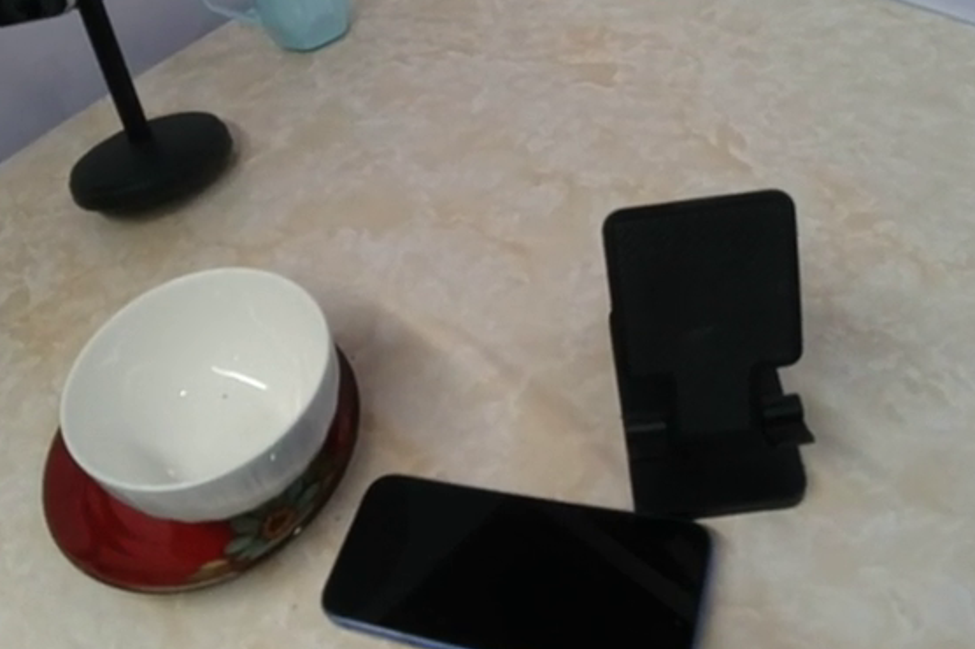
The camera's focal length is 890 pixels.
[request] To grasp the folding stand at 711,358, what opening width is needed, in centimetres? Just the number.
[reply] 7.0
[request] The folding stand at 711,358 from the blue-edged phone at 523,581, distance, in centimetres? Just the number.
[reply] 11.1
